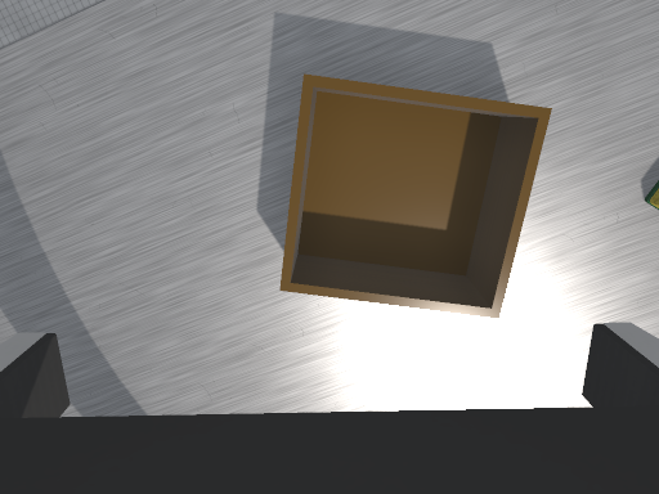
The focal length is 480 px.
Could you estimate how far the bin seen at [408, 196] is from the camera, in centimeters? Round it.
40 cm.

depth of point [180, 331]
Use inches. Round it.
17 in.

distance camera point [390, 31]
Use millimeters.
365 mm.

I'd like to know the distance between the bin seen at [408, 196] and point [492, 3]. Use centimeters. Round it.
16 cm.

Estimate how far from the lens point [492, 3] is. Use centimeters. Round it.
36 cm.

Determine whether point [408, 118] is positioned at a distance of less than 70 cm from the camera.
Yes.

